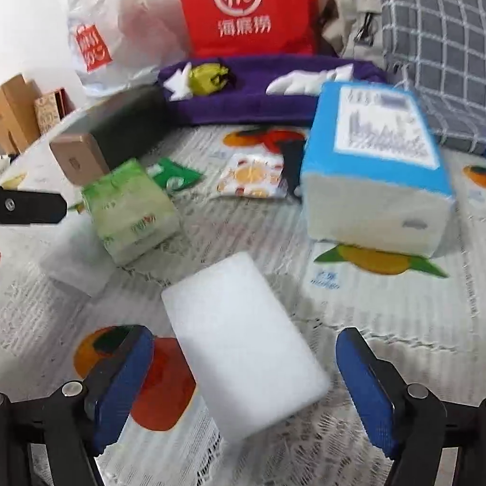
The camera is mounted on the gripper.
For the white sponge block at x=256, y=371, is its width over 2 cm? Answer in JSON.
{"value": true}

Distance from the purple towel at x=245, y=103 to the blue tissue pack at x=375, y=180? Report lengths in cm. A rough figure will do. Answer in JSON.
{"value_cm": 20}

